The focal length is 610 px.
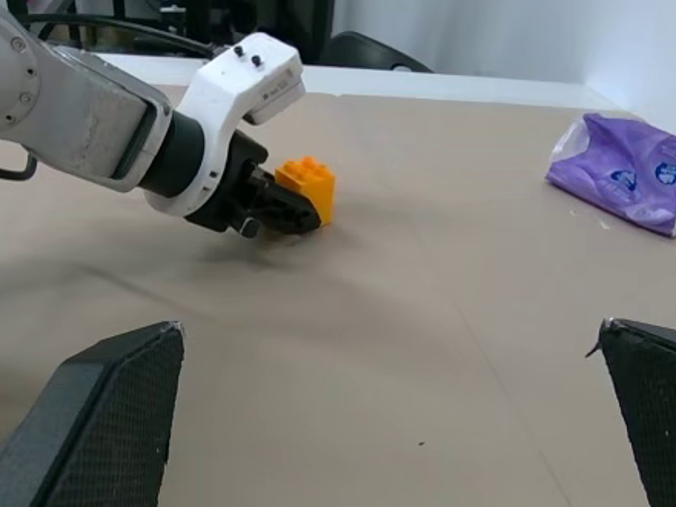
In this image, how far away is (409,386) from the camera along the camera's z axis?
309mm

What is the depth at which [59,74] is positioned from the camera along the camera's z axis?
0.892ft

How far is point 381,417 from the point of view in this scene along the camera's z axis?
28.8 cm

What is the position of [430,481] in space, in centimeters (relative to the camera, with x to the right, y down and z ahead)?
(4.0, 9.9, 25.9)

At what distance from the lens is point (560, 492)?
0.862 feet

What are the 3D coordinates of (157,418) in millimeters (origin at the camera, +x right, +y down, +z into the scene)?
(-27, 24, 88)

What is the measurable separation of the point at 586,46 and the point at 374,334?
702mm

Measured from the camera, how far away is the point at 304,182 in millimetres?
407

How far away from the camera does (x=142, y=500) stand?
0.080m

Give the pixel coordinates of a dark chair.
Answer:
(372,54)

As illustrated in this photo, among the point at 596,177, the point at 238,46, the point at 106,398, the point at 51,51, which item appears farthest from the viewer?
the point at 596,177

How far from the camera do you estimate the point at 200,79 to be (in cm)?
36.0

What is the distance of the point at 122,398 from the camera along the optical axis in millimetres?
75

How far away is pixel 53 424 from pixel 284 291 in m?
0.297

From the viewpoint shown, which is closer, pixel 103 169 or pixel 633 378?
pixel 633 378

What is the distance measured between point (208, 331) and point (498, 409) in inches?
6.15

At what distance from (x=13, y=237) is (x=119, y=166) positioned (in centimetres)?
11.3
